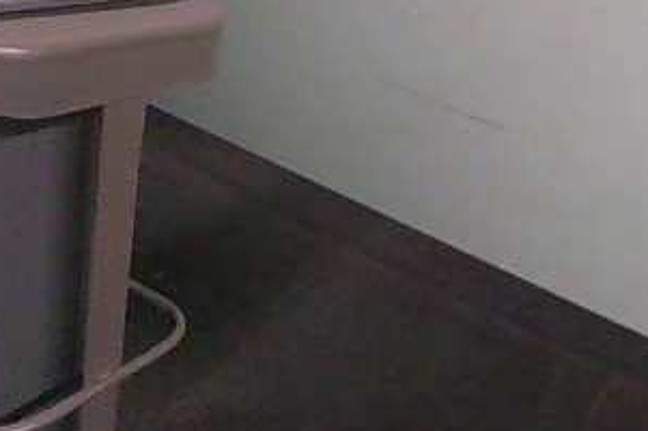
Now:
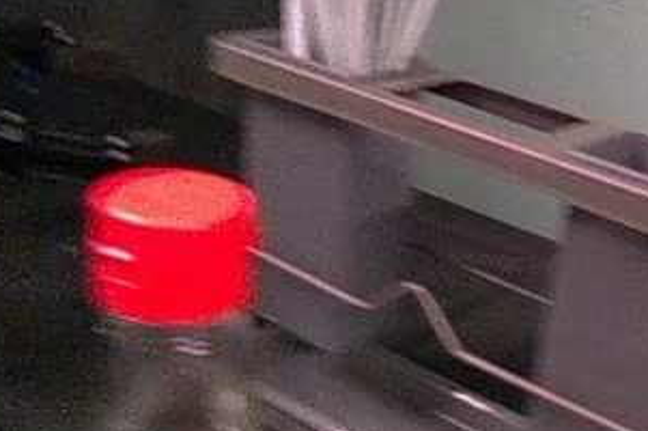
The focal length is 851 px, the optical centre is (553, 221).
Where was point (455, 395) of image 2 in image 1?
out of view
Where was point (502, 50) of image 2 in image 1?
out of view
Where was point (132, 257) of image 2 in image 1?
out of view
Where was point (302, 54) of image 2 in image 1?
out of view
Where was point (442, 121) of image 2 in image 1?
out of view
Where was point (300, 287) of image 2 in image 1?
out of view
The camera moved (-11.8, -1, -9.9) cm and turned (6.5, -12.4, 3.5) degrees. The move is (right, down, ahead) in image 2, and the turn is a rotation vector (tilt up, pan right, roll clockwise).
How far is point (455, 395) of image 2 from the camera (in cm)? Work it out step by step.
Same point in image 1: out of view, so can't triangulate
Estimated depth ≈ 39.4 cm
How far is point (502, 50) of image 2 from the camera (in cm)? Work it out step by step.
Same point in image 1: out of view, so can't triangulate
Estimated depth ≈ 93.4 cm
